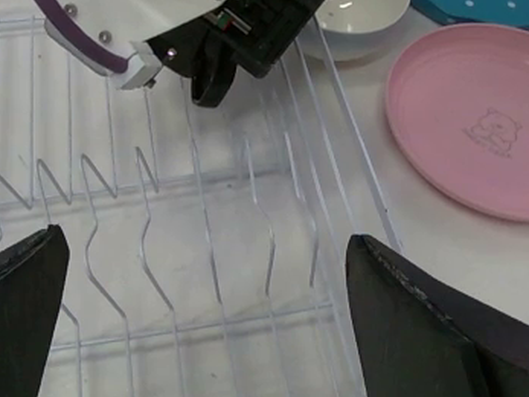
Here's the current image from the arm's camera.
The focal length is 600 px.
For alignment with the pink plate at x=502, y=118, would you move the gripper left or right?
right

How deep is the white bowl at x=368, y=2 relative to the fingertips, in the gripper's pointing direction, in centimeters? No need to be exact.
38 cm

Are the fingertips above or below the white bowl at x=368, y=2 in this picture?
below

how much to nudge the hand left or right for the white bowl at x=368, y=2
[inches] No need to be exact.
5 in right

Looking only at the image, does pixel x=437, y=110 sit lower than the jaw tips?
no

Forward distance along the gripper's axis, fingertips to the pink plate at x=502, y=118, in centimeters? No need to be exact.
28 cm

